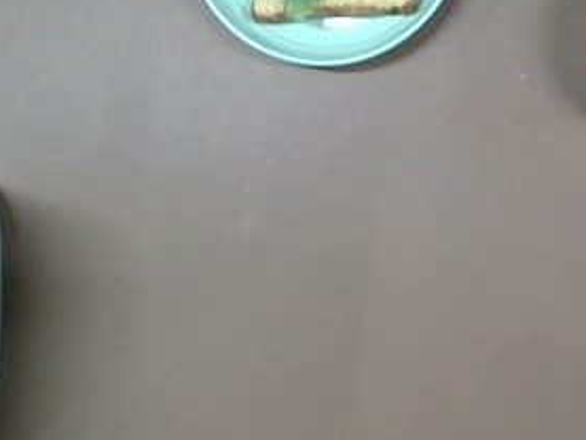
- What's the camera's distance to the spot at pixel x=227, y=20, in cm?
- Approx. 59.2 cm.
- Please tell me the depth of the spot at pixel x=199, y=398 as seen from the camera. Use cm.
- Approx. 64.3 cm.
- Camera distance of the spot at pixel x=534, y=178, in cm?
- Approx. 57.1 cm.
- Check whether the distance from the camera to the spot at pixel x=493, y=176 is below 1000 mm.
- Yep.
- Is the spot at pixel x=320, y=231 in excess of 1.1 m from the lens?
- Nope.
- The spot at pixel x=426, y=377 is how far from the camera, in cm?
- Approx. 60.1 cm.
